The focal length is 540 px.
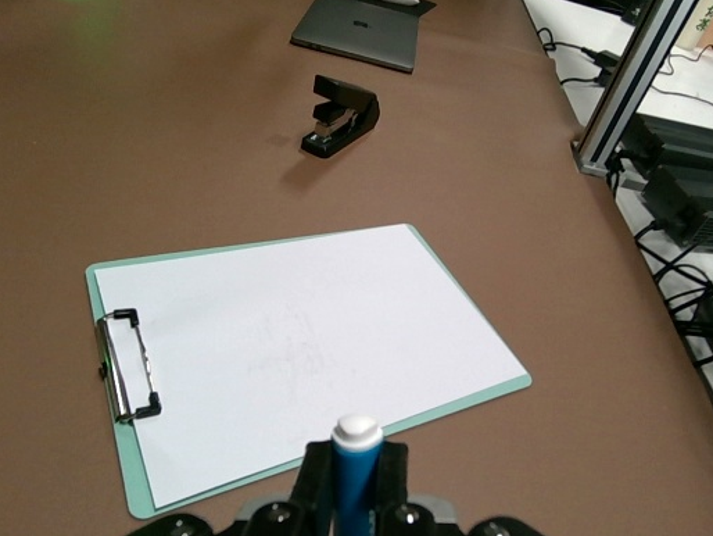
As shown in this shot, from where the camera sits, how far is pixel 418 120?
78.6 centimetres

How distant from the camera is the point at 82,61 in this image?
0.71 m

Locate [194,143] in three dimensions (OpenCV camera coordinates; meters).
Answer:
(-0.180, -0.139, 0.618)

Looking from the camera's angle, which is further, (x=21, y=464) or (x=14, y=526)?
(x=21, y=464)

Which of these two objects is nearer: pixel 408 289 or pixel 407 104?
pixel 408 289

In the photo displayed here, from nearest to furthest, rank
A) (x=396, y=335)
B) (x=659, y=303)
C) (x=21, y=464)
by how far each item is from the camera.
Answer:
(x=21, y=464), (x=396, y=335), (x=659, y=303)

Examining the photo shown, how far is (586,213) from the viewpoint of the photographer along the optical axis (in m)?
0.68

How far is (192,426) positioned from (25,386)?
0.362 ft

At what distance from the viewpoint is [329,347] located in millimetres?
425

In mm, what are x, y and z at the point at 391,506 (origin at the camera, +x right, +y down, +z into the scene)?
(8, 54, 121)

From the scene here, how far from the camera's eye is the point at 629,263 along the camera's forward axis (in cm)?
60.9

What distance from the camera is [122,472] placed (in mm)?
325

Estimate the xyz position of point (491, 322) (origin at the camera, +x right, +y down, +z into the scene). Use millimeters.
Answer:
(125, 50, 486)

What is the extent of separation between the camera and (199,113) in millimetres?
671

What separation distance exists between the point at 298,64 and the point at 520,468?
697mm

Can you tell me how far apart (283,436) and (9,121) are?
464mm

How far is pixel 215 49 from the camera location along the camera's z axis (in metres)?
0.83

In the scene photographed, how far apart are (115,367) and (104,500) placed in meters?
0.09

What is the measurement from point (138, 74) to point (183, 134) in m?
0.16

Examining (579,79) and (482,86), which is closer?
(482,86)

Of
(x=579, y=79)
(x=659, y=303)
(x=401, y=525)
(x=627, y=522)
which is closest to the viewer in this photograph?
(x=401, y=525)

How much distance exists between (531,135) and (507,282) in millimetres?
387

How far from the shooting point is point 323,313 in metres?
0.45
